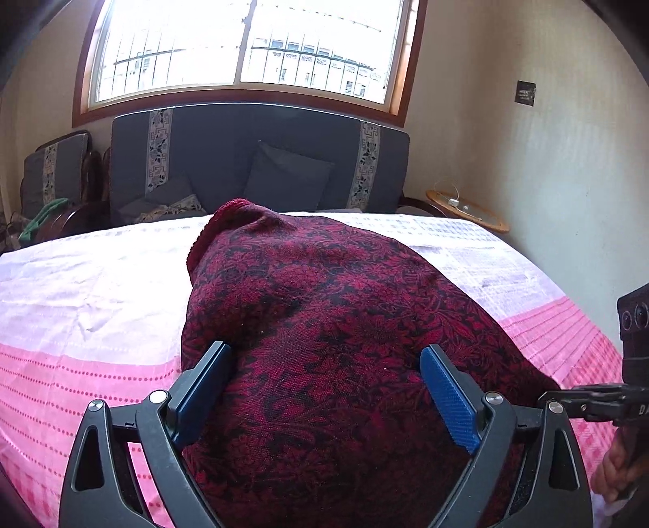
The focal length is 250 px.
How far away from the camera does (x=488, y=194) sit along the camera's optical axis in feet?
4.50

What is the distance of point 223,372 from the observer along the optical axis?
9.8 centimetres

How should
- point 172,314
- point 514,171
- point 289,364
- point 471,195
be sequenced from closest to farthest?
point 289,364
point 172,314
point 514,171
point 471,195

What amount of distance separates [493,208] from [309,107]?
4.251 ft

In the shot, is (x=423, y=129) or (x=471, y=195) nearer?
(x=423, y=129)

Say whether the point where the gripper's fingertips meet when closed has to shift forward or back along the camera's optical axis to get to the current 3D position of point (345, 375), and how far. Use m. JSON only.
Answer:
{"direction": "back", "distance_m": 0.031}

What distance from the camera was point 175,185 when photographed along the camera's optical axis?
3.045 feet

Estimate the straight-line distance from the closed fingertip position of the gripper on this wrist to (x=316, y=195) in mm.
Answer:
1031

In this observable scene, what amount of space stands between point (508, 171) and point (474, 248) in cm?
124.6

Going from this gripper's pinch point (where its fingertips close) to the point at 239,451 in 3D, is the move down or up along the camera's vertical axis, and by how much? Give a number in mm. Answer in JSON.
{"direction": "down", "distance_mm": 35}

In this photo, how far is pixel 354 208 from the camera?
1259mm

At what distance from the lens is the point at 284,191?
1.01 meters

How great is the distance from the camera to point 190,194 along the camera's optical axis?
3.137ft

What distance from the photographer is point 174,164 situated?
2.938ft

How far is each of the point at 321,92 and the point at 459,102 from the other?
96.7 cm

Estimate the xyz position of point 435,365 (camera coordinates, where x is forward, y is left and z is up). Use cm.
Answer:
(9.5, -4.7, -3.9)

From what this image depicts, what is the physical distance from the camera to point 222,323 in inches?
4.52

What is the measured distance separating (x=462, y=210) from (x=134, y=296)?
134.4cm

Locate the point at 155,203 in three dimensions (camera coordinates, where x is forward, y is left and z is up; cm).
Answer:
(89.4, 75.5, 31.5)

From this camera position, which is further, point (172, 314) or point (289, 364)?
point (172, 314)

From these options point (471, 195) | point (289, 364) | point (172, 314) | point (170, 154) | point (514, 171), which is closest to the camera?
point (289, 364)

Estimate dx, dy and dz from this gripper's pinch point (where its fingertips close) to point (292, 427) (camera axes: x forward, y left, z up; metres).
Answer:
(-0.046, 0.013, -0.025)

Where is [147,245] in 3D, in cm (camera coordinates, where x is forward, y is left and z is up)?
(29.1, 25.4, 4.2)

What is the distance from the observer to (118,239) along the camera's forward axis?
0.29 metres

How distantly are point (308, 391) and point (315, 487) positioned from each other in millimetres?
42

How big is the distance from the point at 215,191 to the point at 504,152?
1.72 meters

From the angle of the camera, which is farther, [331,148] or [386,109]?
[386,109]
